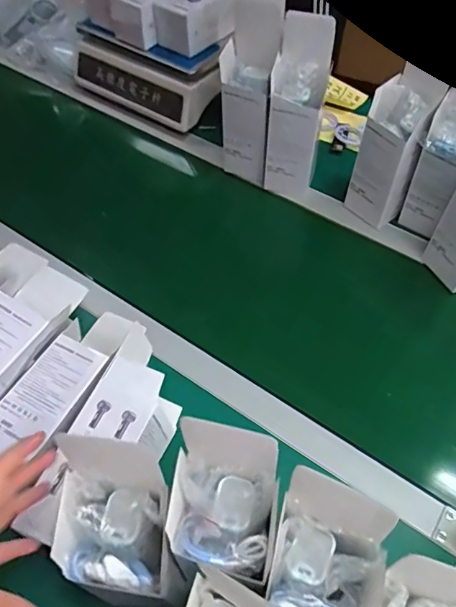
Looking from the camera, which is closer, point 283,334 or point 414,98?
point 414,98

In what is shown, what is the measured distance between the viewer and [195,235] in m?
1.06

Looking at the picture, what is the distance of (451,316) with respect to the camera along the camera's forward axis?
31.45 inches

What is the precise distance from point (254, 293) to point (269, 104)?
30.6 cm

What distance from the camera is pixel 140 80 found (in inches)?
35.12

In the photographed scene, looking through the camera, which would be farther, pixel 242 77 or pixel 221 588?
pixel 242 77

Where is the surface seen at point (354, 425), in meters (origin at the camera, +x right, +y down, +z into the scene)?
(0.215, 0.208, 0.843)

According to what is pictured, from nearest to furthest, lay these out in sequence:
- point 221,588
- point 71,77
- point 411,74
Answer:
point 221,588, point 411,74, point 71,77

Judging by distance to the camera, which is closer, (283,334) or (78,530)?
(78,530)

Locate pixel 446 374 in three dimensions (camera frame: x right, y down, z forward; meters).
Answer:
(0.358, 0.117, 0.811)

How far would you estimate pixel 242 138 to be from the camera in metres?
0.78

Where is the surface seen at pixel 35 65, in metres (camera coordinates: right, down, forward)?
(-0.388, -0.481, 1.015)

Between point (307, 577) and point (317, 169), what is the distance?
68.2 cm

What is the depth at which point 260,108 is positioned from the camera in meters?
0.74

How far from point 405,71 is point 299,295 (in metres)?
0.36

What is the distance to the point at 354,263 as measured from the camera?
2.751 feet

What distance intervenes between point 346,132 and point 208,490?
71.6cm

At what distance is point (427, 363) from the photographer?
81.9 centimetres

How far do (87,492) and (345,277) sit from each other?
0.59 m

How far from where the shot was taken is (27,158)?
1.67 meters

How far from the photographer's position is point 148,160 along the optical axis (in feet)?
3.22

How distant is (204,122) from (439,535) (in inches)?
29.96

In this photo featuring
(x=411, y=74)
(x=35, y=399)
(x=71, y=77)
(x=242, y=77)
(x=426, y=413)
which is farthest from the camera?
(x=71, y=77)
